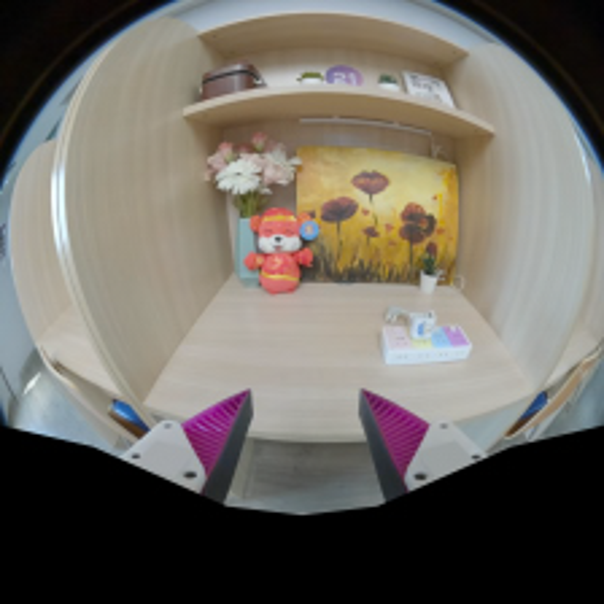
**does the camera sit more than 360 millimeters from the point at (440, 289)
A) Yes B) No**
A

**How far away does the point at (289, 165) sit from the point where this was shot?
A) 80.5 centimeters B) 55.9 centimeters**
B

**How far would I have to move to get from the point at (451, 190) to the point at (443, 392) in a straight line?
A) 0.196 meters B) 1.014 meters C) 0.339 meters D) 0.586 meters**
D

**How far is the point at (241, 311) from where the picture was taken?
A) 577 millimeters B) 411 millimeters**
A

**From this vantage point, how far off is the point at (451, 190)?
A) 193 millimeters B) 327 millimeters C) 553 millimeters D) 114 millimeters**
C

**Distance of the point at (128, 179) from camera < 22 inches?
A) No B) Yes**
B

